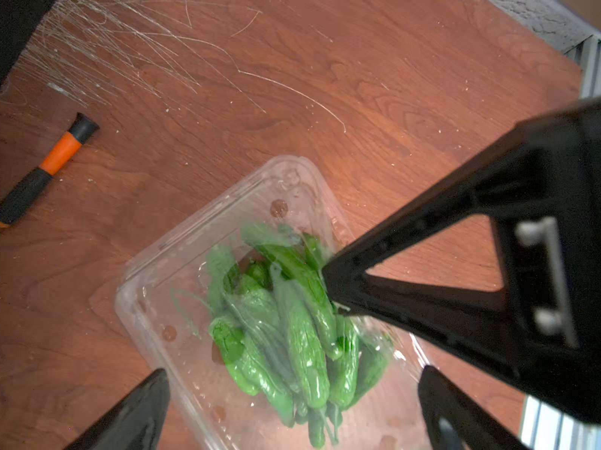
Q: Based on this photo, what's the distance between pixel (439, 68) and pixel (168, 159)?
[A] 32 cm
[B] 15 cm
[C] 66 cm
[D] 137 cm
A: A
Q: Does pixel (27, 330) or pixel (439, 68) sit farther from the camera?
[A] pixel (27, 330)
[B] pixel (439, 68)
A: B
Q: Which is closer: pixel (311, 437), pixel (168, 159)?
[A] pixel (311, 437)
[B] pixel (168, 159)
A: A
Q: What depth would a depth sensor at the camera report for pixel (245, 227)?
[A] 12 cm
[B] 22 cm
[C] 6 cm
A: B
Q: Check if pixel (287, 258) is closer to camera than pixel (452, 368).
[A] No
[B] Yes
A: B
Q: What's the straight distance from pixel (27, 330) over to pixel (452, 368)?
[A] 36 cm
[B] 76 cm
A: A
